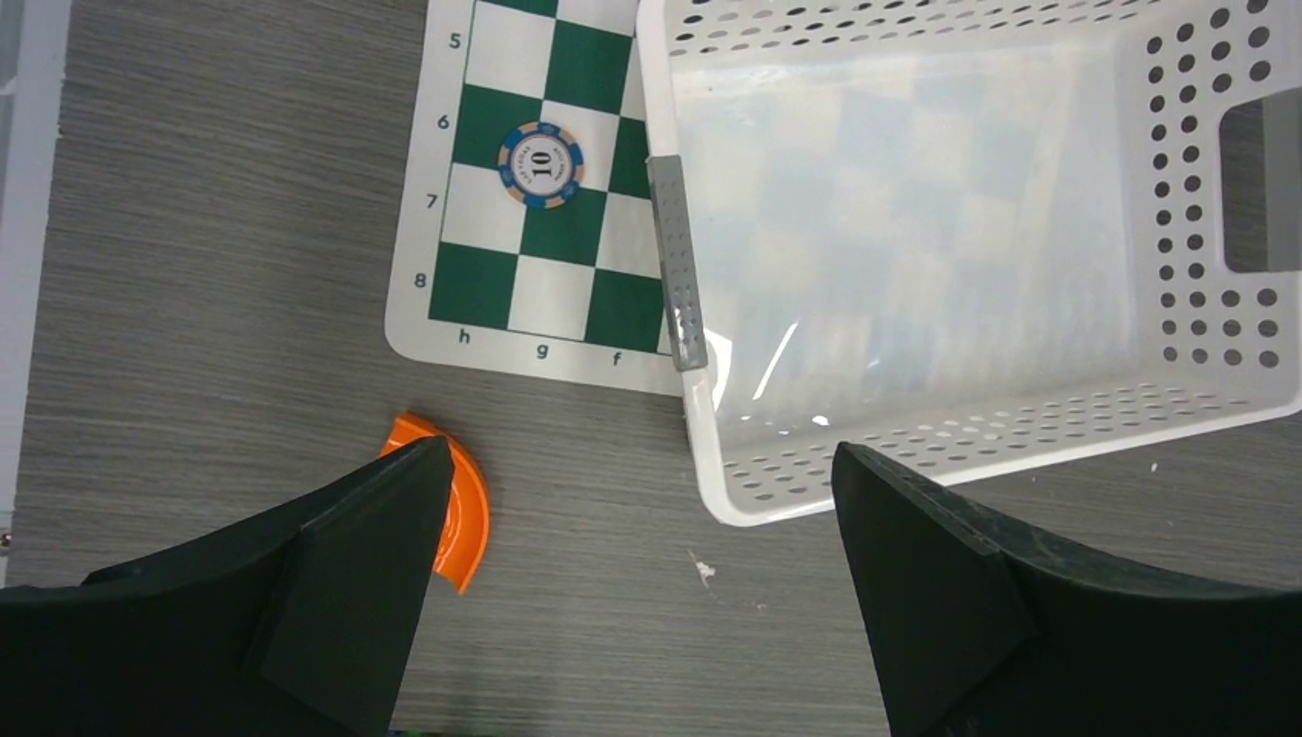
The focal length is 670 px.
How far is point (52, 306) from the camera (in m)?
0.288
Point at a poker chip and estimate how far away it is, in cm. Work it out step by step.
Pixel: (539, 157)
Edges: (532, 207), (549, 122)
Apparent span = √((549 - 532)² + (207 - 122)²) = 87 px
Real span ≈ 4.1 cm
Depth = focal length · real span / apparent span = 670 · 4.1 / 87 = 31.6 cm
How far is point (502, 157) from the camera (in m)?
0.311
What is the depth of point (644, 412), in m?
0.336
